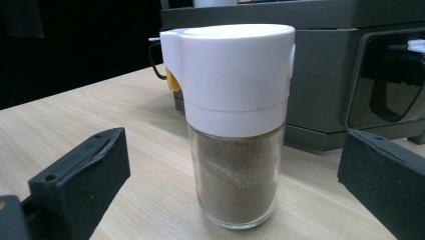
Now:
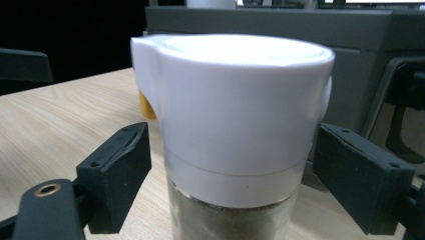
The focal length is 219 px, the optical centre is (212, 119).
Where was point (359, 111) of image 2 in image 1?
[341, 80]
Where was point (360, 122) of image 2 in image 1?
[344, 90]
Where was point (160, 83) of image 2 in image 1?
[181, 57]
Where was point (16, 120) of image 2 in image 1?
[55, 118]
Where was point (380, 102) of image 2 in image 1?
[358, 71]
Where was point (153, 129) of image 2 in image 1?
[171, 118]
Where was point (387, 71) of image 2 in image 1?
[360, 44]
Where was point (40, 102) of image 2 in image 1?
[72, 102]
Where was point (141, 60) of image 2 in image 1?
[168, 45]
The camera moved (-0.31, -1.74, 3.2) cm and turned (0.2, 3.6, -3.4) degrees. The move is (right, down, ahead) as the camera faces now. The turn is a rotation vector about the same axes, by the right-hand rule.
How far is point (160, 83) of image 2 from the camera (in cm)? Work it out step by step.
In image 1: (181, 57)
Lens distortion: small
With the camera's turn undone = (181, 57) rotated by (-0.2, -3.6, 3.4) degrees = (171, 55)
Disparity in y = 55 - 83 = -28 px
Pixels from centre = 55 - 119 = -64 px
Depth = (focal length · move down - pixels from centre · move ahead) / disparity = (219 · (-1.74) - (-64) · 3.2) / (-28) = (-381.06 - (-204.8)) / (-28) = -176.26 / (-28) = 6.3 cm
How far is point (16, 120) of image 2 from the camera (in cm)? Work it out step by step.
In image 1: (55, 118)
Lens distortion: small
With the camera's turn undone = (55, 118) rotated by (-0.2, -3.6, 3.4) degrees = (34, 109)
Disparity in x = 34 - 16 = 18 px
Pixels from centre = 34 - 212 = -178 px
Depth = (focal length · move right - pixels from centre · move ahead) / disparity = (219 · (-0.31) - (-178) · 3.2) / 18 = (-67.89 - (-569.6)) / 18 = 501.71 / 18 = 27.9 cm
